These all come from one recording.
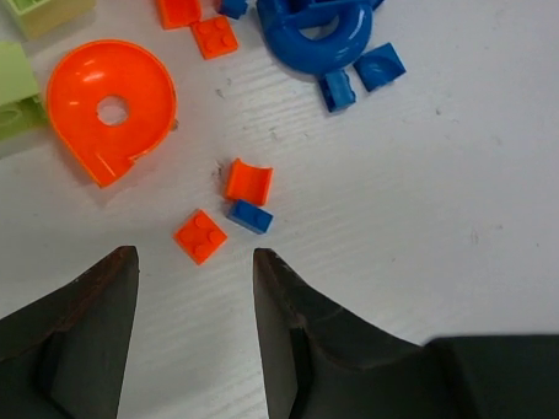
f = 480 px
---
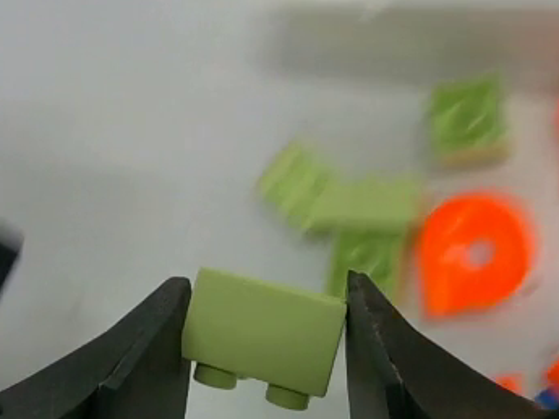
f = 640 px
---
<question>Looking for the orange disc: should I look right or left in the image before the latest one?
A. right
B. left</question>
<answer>B. left</answer>
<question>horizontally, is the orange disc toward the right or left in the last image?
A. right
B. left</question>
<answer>A. right</answer>
